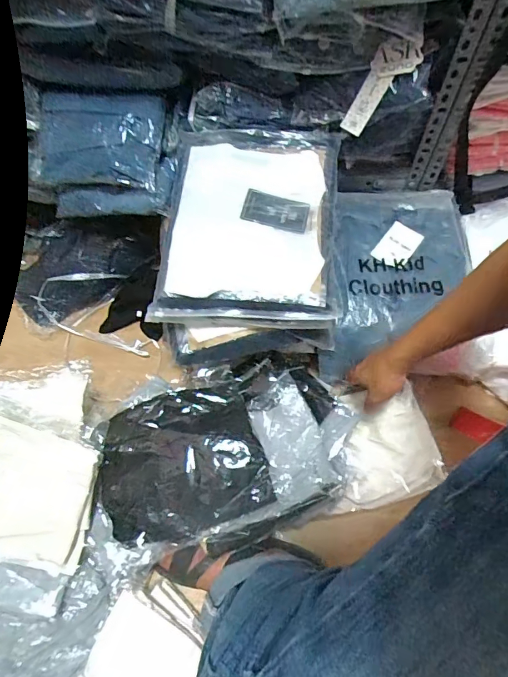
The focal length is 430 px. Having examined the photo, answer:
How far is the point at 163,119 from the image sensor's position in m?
0.69

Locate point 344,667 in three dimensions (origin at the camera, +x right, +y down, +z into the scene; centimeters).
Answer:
(4.4, 15.9, 20.7)

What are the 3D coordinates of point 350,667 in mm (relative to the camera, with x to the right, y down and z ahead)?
(46, 158, 206)

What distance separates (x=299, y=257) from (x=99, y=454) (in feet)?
1.37

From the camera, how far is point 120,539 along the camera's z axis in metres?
0.60

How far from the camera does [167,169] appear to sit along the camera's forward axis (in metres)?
0.71

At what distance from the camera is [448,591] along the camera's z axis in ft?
0.74

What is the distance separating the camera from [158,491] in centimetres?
60.6

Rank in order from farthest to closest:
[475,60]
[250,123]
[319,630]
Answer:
[250,123] → [475,60] → [319,630]

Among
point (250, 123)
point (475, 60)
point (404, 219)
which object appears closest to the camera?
point (475, 60)

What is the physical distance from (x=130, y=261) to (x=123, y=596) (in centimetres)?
56.4

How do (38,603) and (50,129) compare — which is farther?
(50,129)

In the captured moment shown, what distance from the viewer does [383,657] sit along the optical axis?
0.675 ft

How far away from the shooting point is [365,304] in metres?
0.69

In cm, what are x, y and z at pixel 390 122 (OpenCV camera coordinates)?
(20.8, -33.0, 65.6)

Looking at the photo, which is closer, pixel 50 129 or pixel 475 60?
pixel 475 60

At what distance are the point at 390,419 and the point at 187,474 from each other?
1.128 feet

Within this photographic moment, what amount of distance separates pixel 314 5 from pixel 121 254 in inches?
20.05

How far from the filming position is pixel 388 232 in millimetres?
743

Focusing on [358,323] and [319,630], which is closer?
[319,630]

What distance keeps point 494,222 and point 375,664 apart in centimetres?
79.0

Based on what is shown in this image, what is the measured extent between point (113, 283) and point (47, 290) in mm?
123

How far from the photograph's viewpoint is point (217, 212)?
64.8cm
